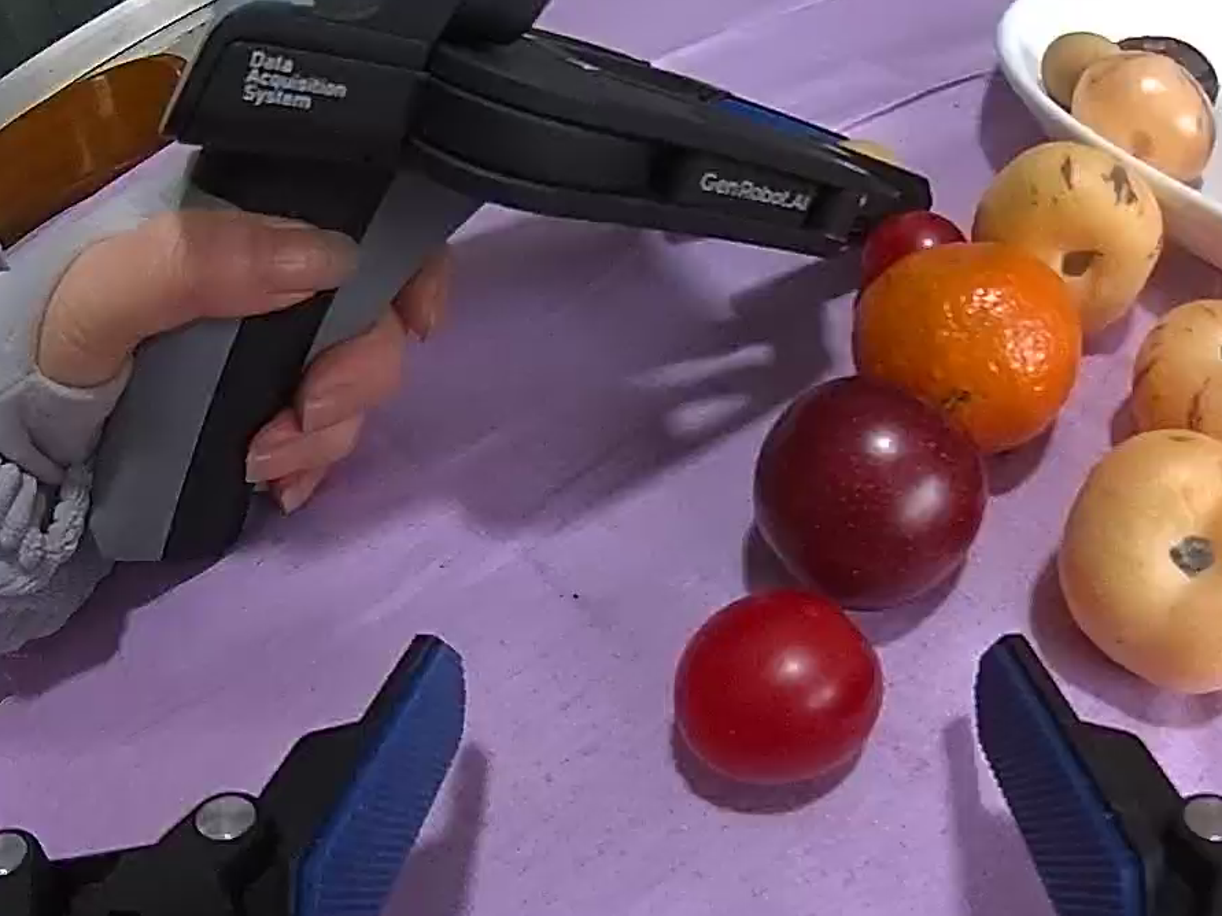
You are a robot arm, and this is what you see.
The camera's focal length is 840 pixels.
Operator: Which direction must the dark plum @ (871, 488) be moved, horizontally, to be centred in the photograph?
Robot: left
Operator: Quick check: is the red tomato @ (779, 687) less than 0.06 m wide?
Robot: yes
Operator: What should the robot do to move the red tomato @ (779, 687) to where the dark plum @ (871, 488) is? Give the distances along the camera's left/right, up/down and forward/back. (Unit: m) Roughly is fine.
Robot: right by 0.02 / up by 0.03 / forward by 0.01
